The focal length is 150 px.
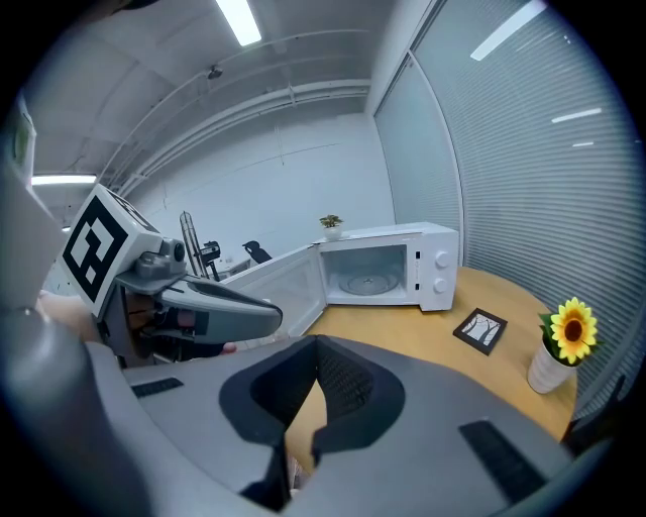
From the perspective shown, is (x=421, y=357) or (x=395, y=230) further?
(x=395, y=230)

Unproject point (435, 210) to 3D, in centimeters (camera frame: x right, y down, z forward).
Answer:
(98.1, -42.8, 108.3)

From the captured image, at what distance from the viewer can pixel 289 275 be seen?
410 millimetres

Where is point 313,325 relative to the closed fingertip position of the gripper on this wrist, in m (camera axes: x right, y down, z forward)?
(-0.016, 0.166, 0.385)

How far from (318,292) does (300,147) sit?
7.351 feet

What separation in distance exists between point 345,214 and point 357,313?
178.7 cm

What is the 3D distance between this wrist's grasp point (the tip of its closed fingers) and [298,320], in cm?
36.0

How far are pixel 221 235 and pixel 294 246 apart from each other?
1.247 metres

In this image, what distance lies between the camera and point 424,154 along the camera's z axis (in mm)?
996

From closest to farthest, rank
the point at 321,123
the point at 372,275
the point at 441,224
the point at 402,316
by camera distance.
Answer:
the point at 402,316
the point at 372,275
the point at 441,224
the point at 321,123

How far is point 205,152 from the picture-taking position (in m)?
1.879

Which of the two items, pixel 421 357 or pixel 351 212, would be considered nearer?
pixel 421 357

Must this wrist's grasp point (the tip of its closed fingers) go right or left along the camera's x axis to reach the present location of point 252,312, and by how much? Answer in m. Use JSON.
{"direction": "left", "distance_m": 0.050}

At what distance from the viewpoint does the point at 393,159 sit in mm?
1536

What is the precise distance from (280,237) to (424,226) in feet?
6.613

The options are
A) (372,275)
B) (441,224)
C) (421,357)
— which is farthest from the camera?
(441,224)

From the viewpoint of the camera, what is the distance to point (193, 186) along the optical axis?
6.640ft

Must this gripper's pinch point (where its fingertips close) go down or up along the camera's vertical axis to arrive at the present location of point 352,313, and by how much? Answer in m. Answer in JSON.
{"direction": "down", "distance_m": 0.132}

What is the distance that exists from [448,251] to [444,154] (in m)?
1.023

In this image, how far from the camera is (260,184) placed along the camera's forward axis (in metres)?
2.036

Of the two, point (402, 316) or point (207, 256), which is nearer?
point (402, 316)

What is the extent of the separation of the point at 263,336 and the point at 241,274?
20.8cm

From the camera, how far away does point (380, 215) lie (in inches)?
78.73

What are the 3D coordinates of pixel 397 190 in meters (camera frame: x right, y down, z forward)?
(0.953, -0.874, 1.674)

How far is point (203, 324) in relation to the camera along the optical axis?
0.300ft

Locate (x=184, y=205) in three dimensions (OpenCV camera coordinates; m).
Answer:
(-2.432, -0.993, 2.107)

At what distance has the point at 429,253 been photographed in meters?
0.372
